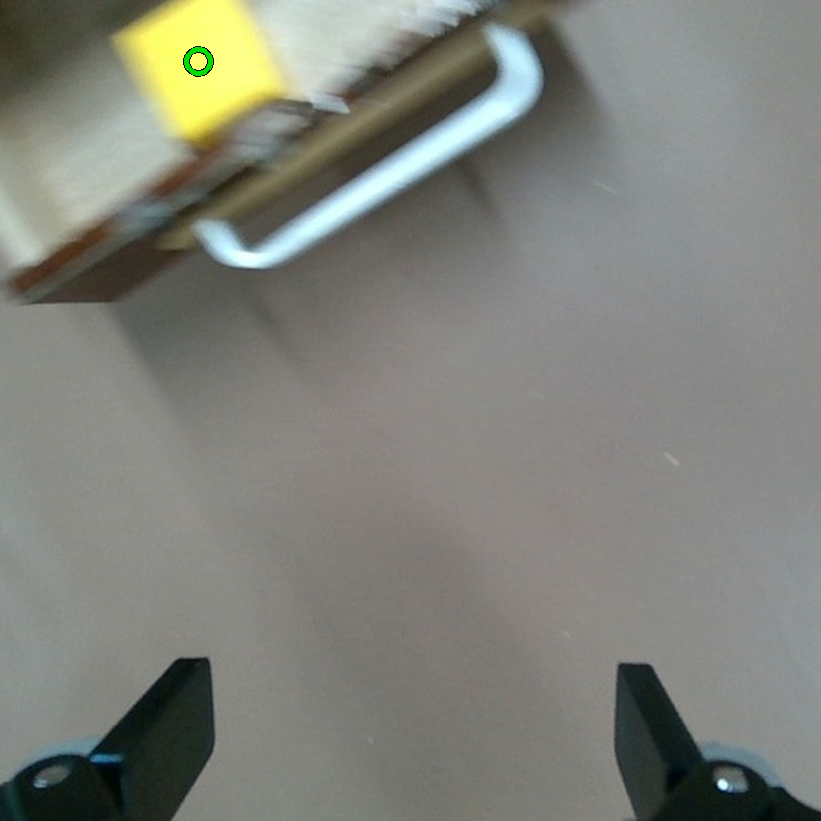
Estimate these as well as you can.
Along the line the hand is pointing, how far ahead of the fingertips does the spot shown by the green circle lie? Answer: approx. 152 mm
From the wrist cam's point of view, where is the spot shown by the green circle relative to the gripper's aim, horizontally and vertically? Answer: left by 102 mm; up by 201 mm
